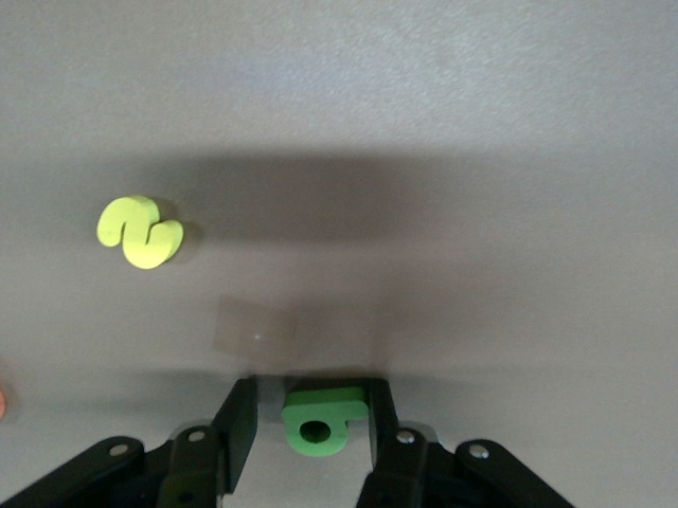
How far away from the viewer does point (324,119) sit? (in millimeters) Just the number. 129
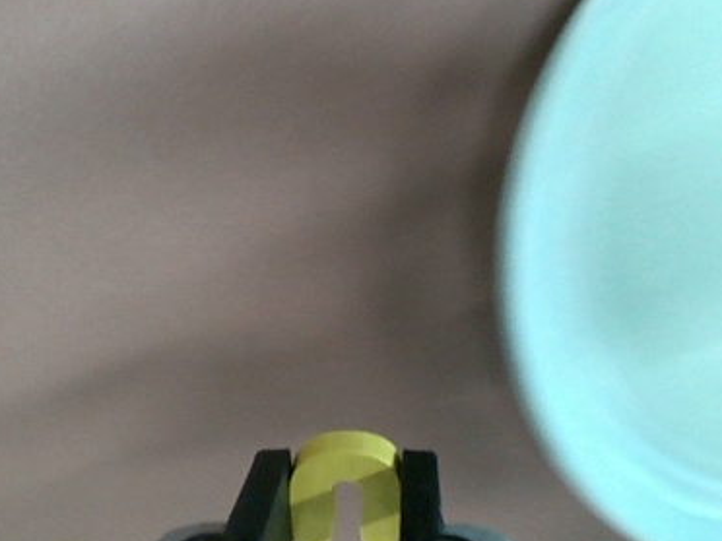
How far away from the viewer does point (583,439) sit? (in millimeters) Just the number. 185
